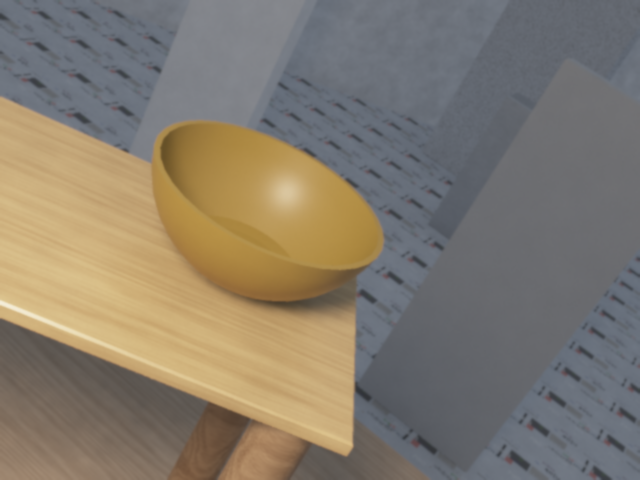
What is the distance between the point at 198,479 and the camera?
0.558 m

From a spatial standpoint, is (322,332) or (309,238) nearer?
(322,332)

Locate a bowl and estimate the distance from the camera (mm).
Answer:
(260, 211), 471 mm

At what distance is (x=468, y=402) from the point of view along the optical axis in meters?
1.879

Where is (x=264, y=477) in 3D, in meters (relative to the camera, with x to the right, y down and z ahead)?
(-0.024, 0.104, 0.379)

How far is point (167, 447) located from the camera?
670 millimetres

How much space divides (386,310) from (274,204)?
6.244 ft

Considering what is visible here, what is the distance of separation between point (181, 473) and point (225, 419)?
5.9cm

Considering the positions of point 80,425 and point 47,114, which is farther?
point 47,114

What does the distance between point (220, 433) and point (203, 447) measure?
1.8 cm

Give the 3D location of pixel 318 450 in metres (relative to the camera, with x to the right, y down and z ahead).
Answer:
(-0.001, 0.181, 0.746)

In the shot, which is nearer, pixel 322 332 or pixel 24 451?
pixel 322 332

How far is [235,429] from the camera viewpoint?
53.8 cm

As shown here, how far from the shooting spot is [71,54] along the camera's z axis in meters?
2.776

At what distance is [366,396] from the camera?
199.3 centimetres

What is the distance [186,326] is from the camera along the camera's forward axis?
379 millimetres

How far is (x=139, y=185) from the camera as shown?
0.459 metres

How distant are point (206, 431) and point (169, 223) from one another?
199mm
